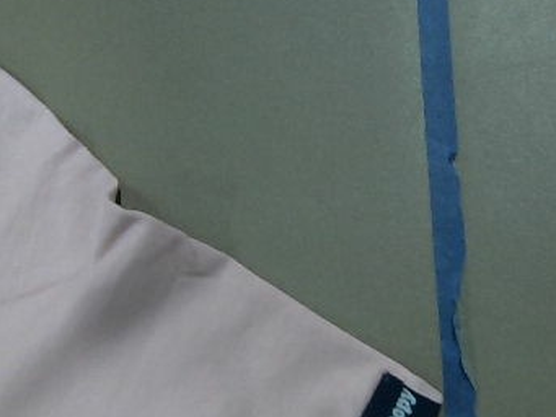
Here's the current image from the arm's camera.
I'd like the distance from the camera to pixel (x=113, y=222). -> Along the camera's viewing axis, pixel (x=113, y=222) is 0.255 metres out.
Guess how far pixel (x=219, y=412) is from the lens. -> The distance from the camera to pixel (x=219, y=412) comes out to 0.236 metres.
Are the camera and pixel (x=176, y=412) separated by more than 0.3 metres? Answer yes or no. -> no
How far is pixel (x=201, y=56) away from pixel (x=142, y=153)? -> Taking depth into account, pixel (x=201, y=56) and pixel (x=142, y=153) are 0.038 metres apart.
